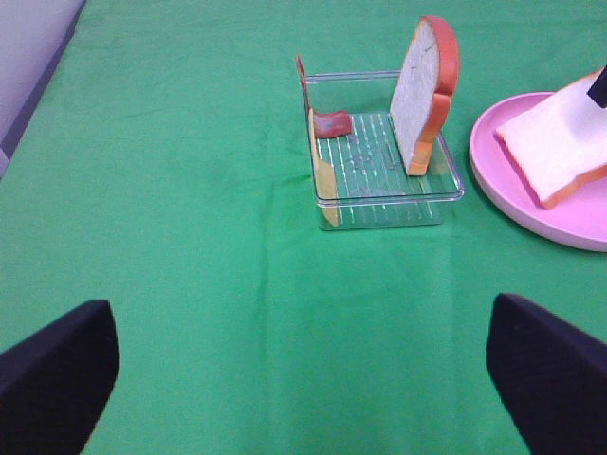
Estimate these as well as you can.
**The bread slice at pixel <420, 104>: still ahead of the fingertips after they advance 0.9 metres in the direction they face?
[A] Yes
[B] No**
B

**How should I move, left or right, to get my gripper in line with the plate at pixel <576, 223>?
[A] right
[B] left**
A

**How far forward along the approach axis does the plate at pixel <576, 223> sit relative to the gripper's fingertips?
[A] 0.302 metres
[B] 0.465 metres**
A

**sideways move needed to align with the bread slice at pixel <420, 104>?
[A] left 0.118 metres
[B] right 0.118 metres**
B

